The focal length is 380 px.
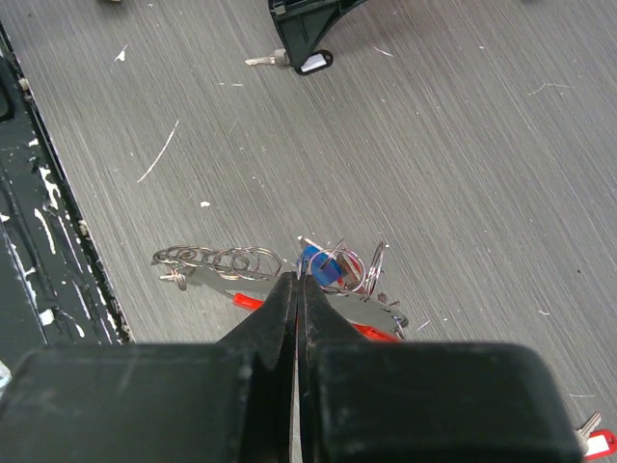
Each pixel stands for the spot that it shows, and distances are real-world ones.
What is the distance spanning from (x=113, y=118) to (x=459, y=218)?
0.384 m

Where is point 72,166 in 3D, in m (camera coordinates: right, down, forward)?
(-0.234, -0.070, 0.380)

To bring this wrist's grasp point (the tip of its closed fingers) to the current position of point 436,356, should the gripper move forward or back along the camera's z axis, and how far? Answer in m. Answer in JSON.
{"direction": "back", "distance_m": 0.116}

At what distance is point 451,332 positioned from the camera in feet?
1.283

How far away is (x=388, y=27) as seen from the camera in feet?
1.451

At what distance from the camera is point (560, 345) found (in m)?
0.400

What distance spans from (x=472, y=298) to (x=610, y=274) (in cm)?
16.7

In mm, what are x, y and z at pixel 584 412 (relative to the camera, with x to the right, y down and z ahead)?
(294, 184, 391)

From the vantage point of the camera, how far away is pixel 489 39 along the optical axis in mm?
453

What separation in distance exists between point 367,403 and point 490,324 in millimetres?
420

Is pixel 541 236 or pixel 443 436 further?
pixel 541 236

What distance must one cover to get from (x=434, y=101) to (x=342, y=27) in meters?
0.137

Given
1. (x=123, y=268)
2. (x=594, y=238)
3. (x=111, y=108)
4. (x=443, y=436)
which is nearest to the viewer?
(x=443, y=436)

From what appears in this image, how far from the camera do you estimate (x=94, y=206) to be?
37.6cm

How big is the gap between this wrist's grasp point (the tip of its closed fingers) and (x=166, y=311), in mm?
260

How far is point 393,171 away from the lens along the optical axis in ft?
1.357

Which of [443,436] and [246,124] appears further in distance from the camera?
[246,124]

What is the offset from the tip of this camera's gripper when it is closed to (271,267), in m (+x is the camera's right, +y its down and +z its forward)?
(-0.030, 0.014, 0.234)

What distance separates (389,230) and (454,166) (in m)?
0.107

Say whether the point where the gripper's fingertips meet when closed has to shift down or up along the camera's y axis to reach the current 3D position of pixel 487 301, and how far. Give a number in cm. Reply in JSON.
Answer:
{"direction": "down", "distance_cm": 5.2}

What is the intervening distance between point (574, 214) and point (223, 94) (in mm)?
416

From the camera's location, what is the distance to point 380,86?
429mm

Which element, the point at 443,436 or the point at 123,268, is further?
the point at 123,268

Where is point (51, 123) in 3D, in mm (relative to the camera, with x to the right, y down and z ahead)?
(-259, -115, 385)

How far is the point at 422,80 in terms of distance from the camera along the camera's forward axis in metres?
0.435

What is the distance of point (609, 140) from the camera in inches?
17.56

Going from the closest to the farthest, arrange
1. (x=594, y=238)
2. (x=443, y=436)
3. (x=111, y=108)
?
(x=443, y=436)
(x=111, y=108)
(x=594, y=238)
